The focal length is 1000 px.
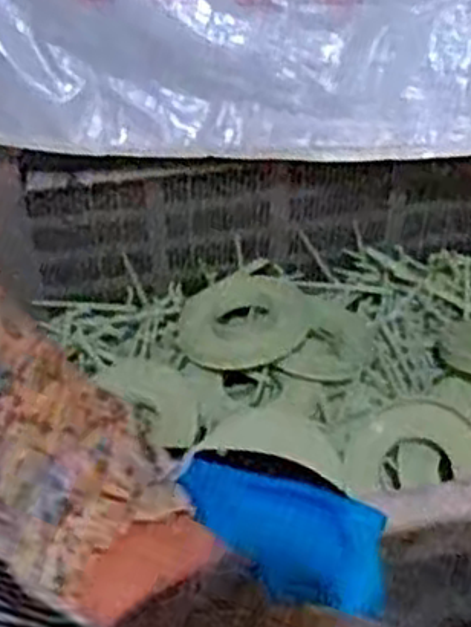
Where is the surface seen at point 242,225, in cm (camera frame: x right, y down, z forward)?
(0.7, -9.1, 101.9)

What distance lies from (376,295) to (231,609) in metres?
0.73

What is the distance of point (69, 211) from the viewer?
0.97m

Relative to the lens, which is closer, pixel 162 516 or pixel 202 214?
pixel 162 516

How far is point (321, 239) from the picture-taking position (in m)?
1.04

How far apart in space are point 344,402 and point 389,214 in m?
0.20

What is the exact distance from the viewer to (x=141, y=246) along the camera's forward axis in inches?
39.96

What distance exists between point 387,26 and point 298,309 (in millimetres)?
302

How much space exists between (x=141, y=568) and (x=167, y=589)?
1.2 centimetres

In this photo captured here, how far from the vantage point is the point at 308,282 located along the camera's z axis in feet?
3.47

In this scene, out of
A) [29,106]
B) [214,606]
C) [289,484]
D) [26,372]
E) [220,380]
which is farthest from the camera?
[220,380]

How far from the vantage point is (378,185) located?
3.277ft

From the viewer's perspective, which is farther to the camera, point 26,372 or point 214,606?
point 26,372

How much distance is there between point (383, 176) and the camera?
0.99m

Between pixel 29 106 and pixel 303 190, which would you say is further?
pixel 303 190

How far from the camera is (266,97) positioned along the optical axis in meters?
0.93

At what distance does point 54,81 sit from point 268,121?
202mm

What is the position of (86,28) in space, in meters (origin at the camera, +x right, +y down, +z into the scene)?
(-0.141, -0.267, 0.914)

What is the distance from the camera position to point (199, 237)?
1.02 meters

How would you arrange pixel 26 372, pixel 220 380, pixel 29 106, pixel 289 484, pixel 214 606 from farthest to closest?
1. pixel 220 380
2. pixel 29 106
3. pixel 289 484
4. pixel 26 372
5. pixel 214 606

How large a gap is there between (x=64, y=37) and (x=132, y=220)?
191 millimetres

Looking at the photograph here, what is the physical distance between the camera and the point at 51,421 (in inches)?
15.89

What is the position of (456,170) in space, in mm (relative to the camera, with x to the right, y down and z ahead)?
(236, -152, 1049)
